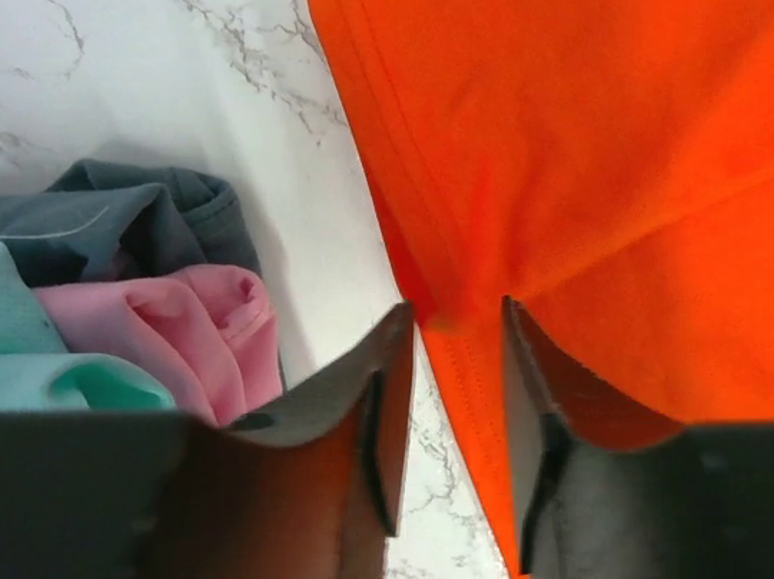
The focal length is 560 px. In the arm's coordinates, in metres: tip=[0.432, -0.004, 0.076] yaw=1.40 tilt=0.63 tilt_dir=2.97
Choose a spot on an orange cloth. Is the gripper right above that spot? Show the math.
Orange cloth: at (630, 109)
Going straight down, the gripper lands at: (457, 258)
Gap right in the image ≈ 0.060 m
Gap up in the image ≈ 0.052 m
Image right, in the arm's axes = (cos(yaw), sin(yaw)) = (cos(1.40), sin(1.40)) = (0.170, 0.985)
Image up, in the arm's axes = (-sin(yaw), cos(yaw)) = (-0.985, 0.170)
Move = gap right * image right + gap up * image up = 0.060 * (0.170, 0.985) + 0.052 * (-0.985, 0.170) = (-0.041, 0.068) m
Goal = tip + move = (0.432, -0.004) + (-0.041, 0.068) = (0.391, 0.064) m
Length of the move = sqrt((-0.041)^2 + 0.068^2) = 0.079 m
Lined up (within 0.02 m)? 0.079 >= 0.02, so no
